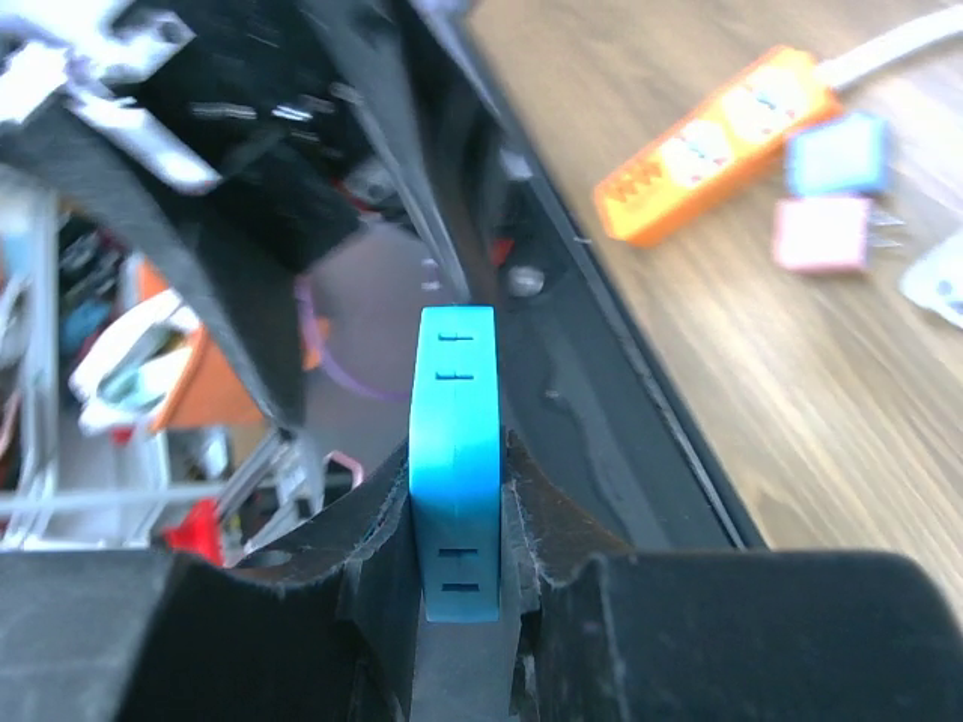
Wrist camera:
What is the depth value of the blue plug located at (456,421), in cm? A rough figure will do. around 11 cm
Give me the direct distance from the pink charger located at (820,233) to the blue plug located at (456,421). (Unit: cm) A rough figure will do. around 32 cm
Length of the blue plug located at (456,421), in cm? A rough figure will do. around 7 cm
